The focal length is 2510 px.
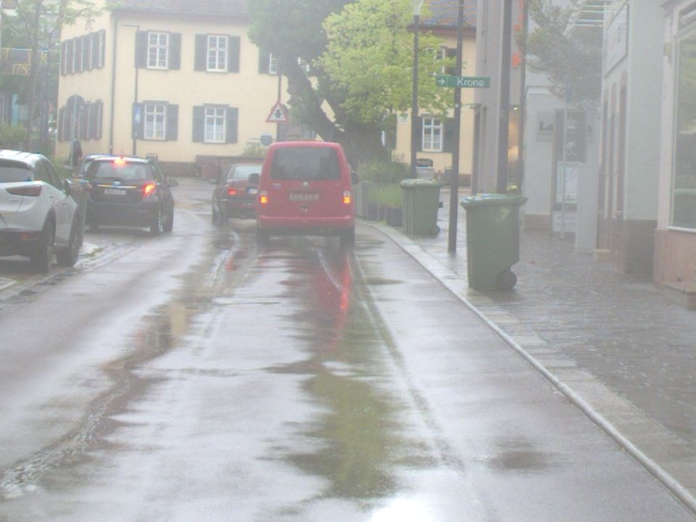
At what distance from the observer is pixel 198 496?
440 inches

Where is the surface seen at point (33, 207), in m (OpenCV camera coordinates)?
(-3.95, -0.66, 31.42)

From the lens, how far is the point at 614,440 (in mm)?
13474

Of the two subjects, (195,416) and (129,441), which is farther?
(195,416)

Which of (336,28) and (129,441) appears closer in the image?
(129,441)

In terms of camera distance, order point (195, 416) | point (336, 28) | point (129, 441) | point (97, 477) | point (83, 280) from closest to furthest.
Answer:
point (97, 477) → point (129, 441) → point (195, 416) → point (83, 280) → point (336, 28)

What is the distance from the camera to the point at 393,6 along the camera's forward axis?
63209 mm

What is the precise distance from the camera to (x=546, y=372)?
18.1m

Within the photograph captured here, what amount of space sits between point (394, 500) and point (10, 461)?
2.15m

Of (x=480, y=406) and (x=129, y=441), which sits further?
(x=480, y=406)

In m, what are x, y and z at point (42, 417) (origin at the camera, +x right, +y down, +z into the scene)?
(-1.75, 0.90, 14.42)

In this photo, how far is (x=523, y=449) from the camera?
1331 centimetres

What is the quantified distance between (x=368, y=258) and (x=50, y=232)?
12.8 metres

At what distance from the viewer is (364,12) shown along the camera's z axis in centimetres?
6357

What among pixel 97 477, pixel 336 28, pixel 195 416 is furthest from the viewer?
pixel 336 28

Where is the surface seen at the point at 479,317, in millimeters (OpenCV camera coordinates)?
(1237, 534, 23695)

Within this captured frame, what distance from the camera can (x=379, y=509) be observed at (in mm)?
10955

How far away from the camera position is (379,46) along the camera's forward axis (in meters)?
62.2

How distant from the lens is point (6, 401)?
1516cm

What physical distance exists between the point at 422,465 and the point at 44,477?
1903mm

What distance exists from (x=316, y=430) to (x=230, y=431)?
568 millimetres

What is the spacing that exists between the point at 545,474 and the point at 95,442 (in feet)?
8.59

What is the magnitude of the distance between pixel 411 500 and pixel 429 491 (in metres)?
0.40
